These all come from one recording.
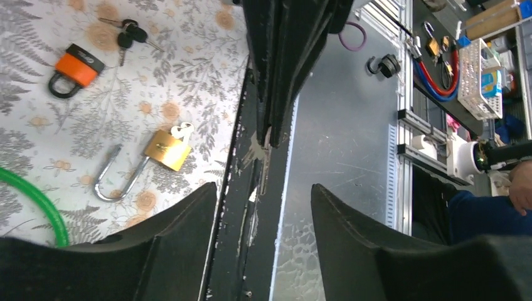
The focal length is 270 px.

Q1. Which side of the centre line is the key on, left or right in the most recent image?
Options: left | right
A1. left

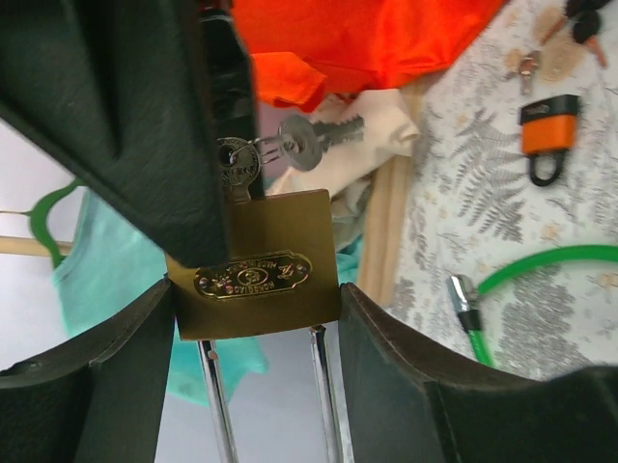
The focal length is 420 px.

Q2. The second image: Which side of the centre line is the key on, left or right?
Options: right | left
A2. right

